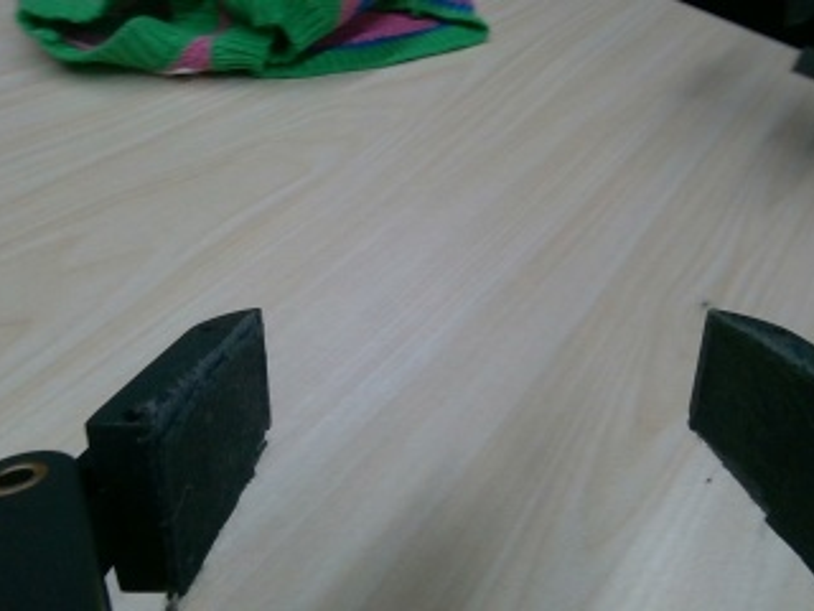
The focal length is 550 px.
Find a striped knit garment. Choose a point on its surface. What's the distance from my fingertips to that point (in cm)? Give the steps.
Where the fingertips would meet: pixel (479, 342), depth ≈ 11.4 cm
Striped knit garment: pixel (169, 36), depth ≈ 24.4 cm
Ahead = object depth - fingertip depth = 24.4 - 11.4 = 13.0 cm
Right of the fingertips ≈ -12.7 cm
Down from the fingertips ≈ -12.7 cm
Straight-line distance = √(ahead² + right² + down²) = √(13.0² + (-12.7)² + (-12.7)²) = 22.2 cm
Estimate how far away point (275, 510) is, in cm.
14.4
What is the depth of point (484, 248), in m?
0.215
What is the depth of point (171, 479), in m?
0.067
